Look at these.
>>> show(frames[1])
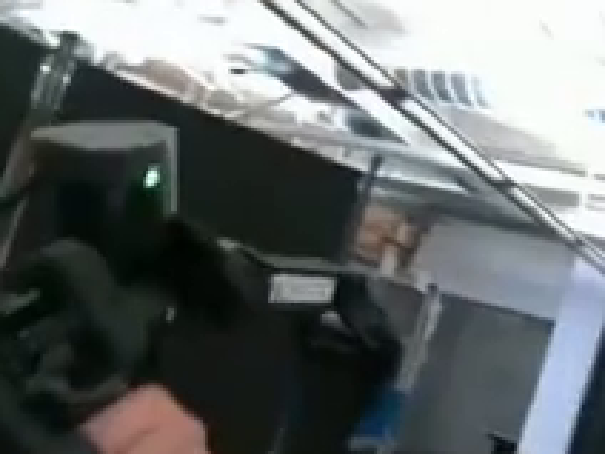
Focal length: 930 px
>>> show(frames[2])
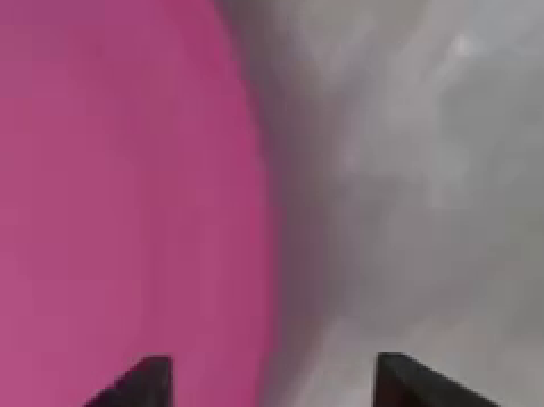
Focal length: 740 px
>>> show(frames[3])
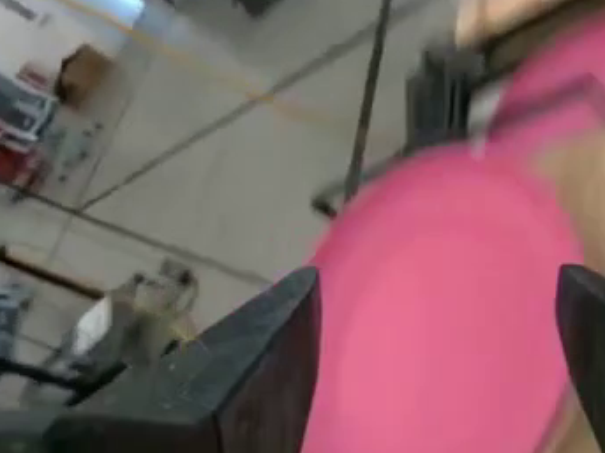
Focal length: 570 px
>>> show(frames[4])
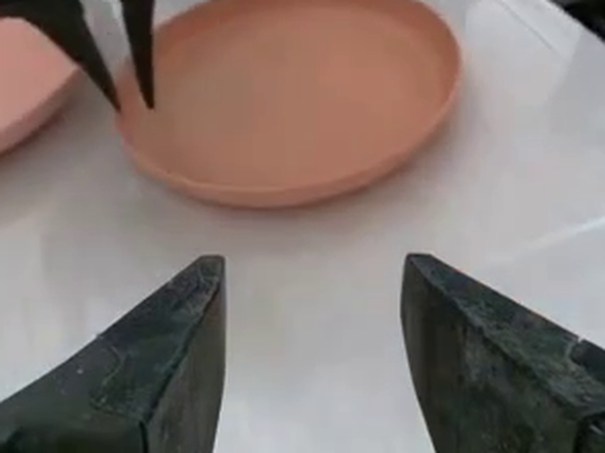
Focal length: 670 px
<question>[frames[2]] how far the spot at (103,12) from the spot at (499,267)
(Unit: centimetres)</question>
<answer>10 cm</answer>
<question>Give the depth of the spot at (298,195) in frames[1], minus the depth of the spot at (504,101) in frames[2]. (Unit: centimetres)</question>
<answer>255 cm</answer>
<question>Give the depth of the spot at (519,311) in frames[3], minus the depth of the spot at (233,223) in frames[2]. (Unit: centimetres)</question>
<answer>9 cm</answer>
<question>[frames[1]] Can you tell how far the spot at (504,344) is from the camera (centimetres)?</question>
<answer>504 cm</answer>
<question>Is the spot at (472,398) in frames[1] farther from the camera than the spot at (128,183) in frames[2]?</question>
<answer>Yes</answer>
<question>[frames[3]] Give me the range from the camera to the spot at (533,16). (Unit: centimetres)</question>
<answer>56 cm</answer>
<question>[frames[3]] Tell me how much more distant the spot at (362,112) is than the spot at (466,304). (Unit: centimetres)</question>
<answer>201 cm</answer>
